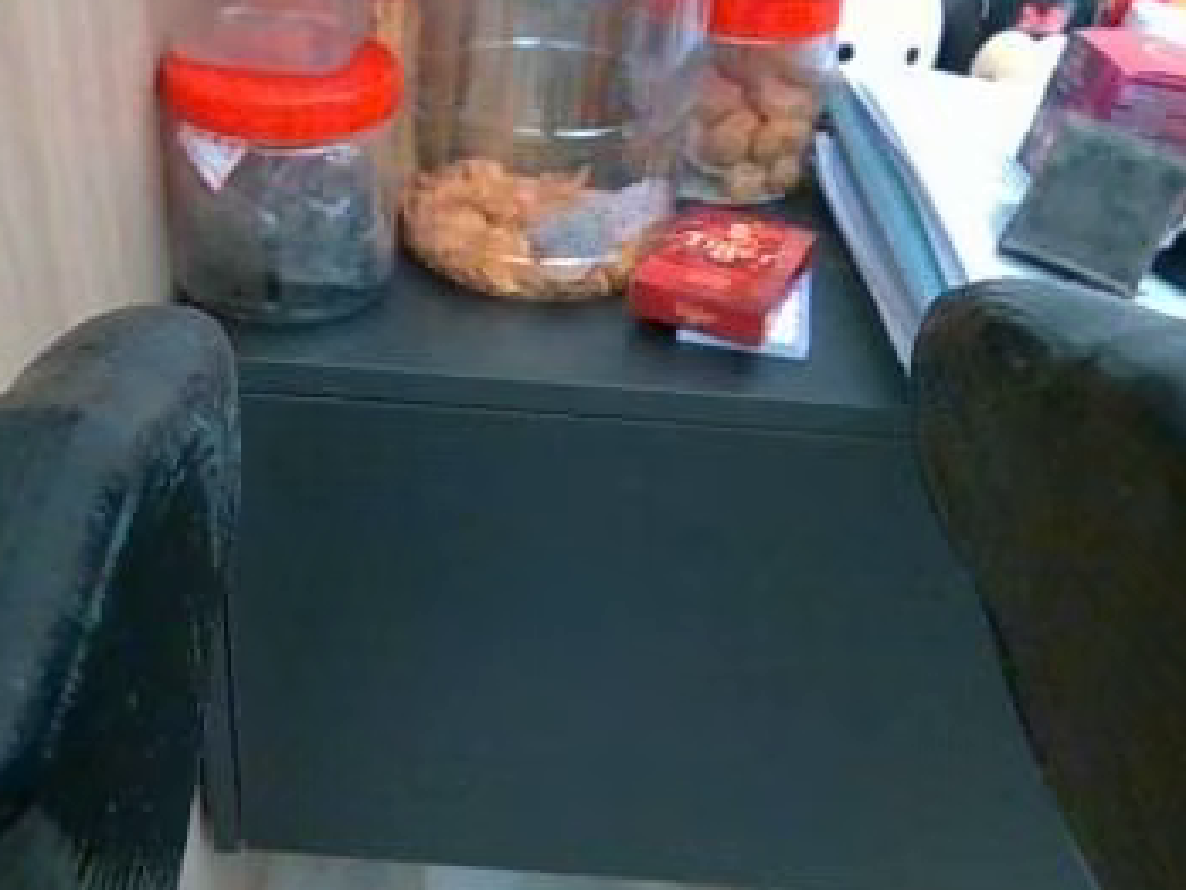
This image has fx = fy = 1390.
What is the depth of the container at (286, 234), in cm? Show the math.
Real span ≈ 10.5 cm
Opposite edges: (280, 76), (290, 320)
Span in pixels = sqrt((290 - 280)^2 + (320 - 76)^2) = 244 px
Distance from the camera = focal length * real span / span in pixels = 1390 * 10.5 / 244 = 59.8 cm
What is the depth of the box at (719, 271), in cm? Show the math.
Real span ≈ 6.3 cm
Opposite edges: (649, 253), (787, 289)
Span in pixels = sqrt((787 - 649)^2 + (289 - 253)^2) = 143 px
Distance from the camera = focal length * real span / span in pixels = 1390 * 6.3 / 143 = 61.2 cm
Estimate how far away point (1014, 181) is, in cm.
63.4
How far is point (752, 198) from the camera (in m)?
0.715
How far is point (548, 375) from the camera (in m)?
0.585
